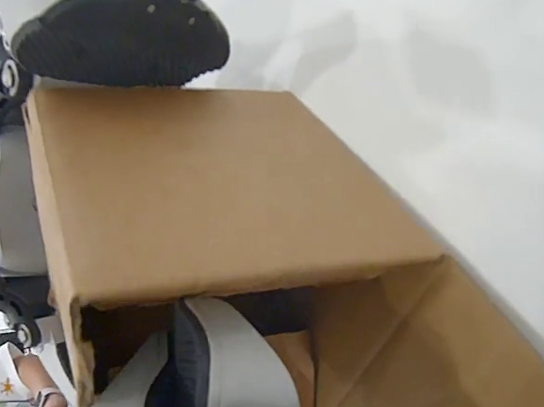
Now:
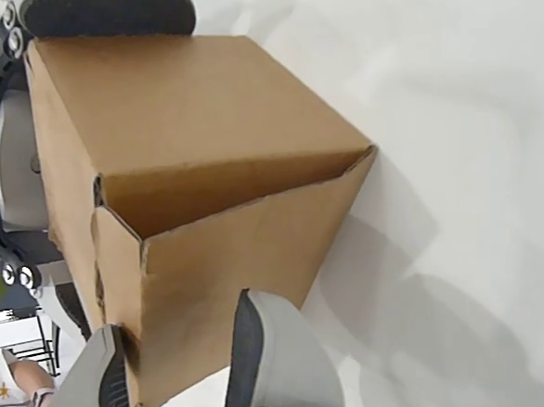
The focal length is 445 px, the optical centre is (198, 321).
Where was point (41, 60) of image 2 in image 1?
[37, 116]
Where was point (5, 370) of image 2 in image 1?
[9, 365]
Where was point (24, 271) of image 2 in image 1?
[22, 327]
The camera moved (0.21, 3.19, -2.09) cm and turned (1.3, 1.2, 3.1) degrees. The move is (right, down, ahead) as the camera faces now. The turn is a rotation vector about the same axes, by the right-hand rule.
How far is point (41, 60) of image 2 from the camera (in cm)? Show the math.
Same point in image 1: (37, 116)
Lens distortion: small
Without the rotation = (37, 116) rotated by (-1.3, -1.2, -3.1) degrees = (17, 136)
Parallax in y = 136 - 60 = 76 px
Pixels from centre = 136 - 321 = -185 px
Depth = (focal length · move down - pixels from centre · move ahead) / parallax = (445 · 3.19 - (-185) · (-2.09)) / 76 = (1419.55 - 386.65) / 76 = 1032.9 / 76 = 13.6 cm
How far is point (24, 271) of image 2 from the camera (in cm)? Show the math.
Same point in image 1: (22, 327)
Lens distortion: small
Without the rotation = (22, 327) rotated by (-1.3, -1.2, -3.1) degrees = (12, 347)
Parallax in y = 347 - 271 = 76 px
Pixels from centre = 347 - 321 = 26 px
Depth = (focal length · move down - pixels from centre · move ahead) / parallax = (445 · 3.19 - 26 · (-2.09)) / 76 = (1419.55 - (-54.34)) / 76 = 1473.89 / 76 = 19.4 cm
